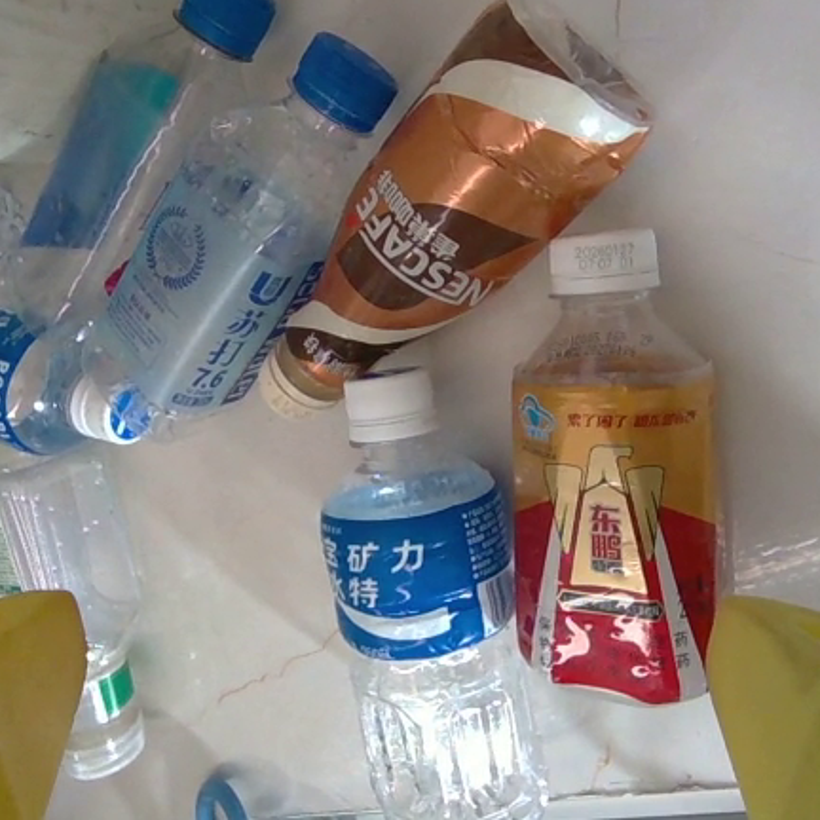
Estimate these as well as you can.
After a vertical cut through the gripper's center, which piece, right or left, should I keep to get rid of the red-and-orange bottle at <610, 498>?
left
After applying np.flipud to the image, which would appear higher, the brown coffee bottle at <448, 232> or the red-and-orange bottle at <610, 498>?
the red-and-orange bottle
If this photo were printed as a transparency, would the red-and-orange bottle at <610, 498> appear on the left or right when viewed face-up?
right
